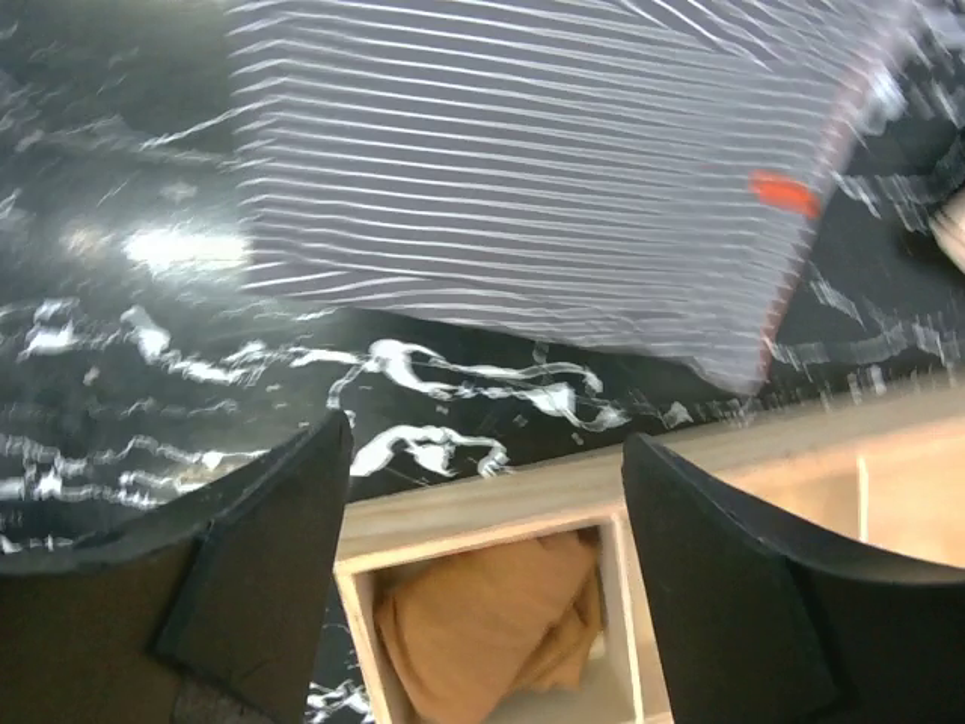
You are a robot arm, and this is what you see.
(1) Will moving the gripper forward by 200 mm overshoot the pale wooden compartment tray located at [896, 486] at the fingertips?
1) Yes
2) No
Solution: 1
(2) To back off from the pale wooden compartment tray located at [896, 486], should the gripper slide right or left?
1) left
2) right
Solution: 1
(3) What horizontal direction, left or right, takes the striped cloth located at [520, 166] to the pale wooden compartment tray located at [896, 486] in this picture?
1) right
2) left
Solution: 1
